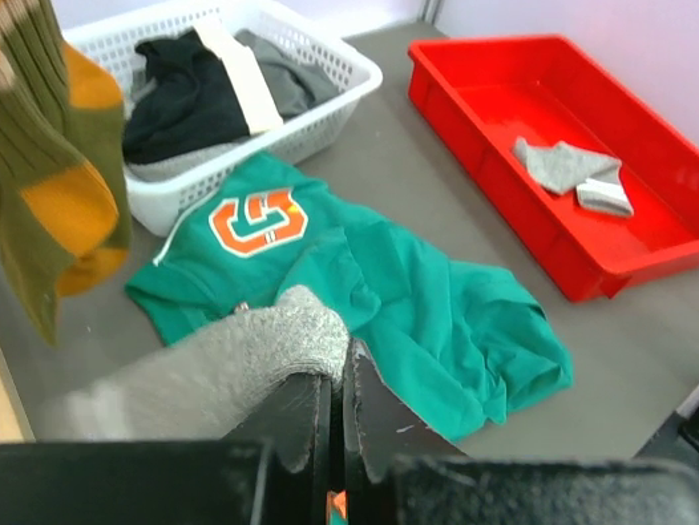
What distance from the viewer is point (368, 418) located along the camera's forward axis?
8.8 cm

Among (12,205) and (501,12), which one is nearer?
(12,205)

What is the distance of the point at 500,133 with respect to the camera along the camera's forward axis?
76.9 centimetres

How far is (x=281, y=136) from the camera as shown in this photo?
516 mm

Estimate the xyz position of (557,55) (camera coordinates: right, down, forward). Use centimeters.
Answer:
(33.3, -33.2, 85.0)

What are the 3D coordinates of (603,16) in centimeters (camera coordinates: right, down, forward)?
(37.7, -36.5, 79.1)

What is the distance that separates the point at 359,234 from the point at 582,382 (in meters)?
0.264

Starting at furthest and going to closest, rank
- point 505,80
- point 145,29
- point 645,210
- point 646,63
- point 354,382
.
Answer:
point 505,80
point 646,63
point 645,210
point 145,29
point 354,382

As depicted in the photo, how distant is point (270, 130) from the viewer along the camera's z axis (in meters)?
0.538

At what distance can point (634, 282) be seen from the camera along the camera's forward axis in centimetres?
59.5

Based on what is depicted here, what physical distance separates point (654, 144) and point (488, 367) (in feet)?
1.551

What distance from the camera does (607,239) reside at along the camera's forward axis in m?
0.656

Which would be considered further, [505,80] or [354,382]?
[505,80]

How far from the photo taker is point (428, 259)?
1.593 feet

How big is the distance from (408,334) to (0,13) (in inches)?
13.68

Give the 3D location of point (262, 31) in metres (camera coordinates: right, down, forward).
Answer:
(-0.115, -0.305, 0.693)

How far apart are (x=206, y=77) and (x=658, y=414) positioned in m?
0.587

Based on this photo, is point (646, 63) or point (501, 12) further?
point (501, 12)

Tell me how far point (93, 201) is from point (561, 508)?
0.848 feet

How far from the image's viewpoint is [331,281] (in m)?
0.445

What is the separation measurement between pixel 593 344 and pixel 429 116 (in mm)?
379

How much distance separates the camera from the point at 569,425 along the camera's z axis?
0.474 m

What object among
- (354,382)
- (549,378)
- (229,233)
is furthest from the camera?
(229,233)
